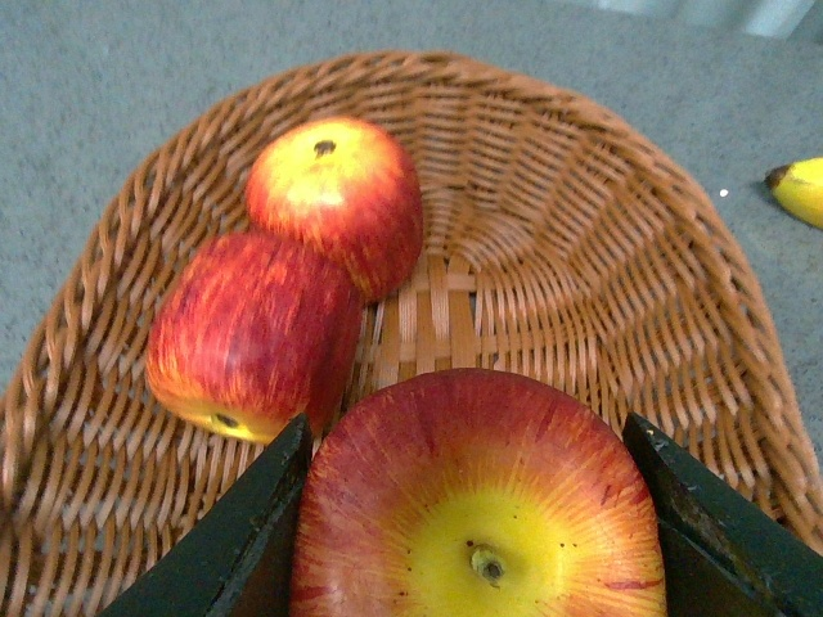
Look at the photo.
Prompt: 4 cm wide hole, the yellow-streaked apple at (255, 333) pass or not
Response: no

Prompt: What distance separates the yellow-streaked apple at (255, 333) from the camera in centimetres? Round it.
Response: 15 cm

